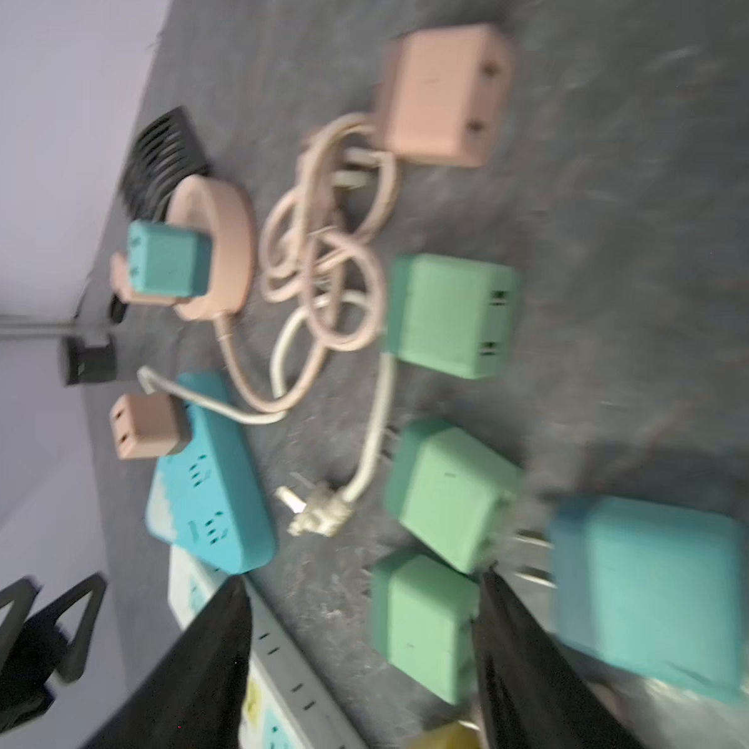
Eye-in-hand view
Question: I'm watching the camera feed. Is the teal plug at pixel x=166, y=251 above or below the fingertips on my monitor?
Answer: above

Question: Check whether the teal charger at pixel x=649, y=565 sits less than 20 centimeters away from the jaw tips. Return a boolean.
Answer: true

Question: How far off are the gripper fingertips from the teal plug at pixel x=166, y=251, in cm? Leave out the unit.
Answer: 24.8

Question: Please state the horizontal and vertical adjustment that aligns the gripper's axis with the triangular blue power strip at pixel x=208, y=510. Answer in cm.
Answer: 10.9 left / 13.6 down

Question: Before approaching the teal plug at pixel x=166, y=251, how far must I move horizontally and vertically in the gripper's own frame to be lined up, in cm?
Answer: 12.5 left / 2.9 up

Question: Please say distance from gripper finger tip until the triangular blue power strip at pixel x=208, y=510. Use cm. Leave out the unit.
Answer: 24.2

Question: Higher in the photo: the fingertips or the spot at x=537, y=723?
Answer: the fingertips

